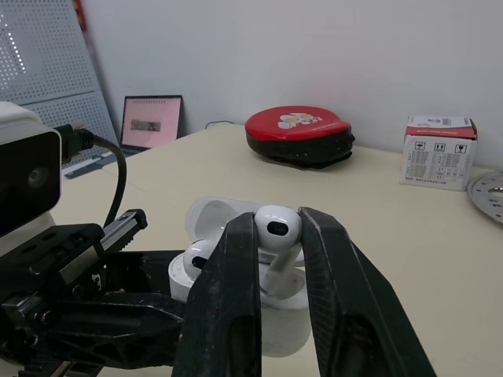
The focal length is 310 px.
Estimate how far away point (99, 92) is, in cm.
136.0
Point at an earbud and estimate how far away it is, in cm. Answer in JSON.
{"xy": [196, 255], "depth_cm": 10.8}
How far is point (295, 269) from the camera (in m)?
0.11
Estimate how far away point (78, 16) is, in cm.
125.5
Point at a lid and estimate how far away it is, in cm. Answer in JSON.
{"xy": [285, 122], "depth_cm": 66.2}
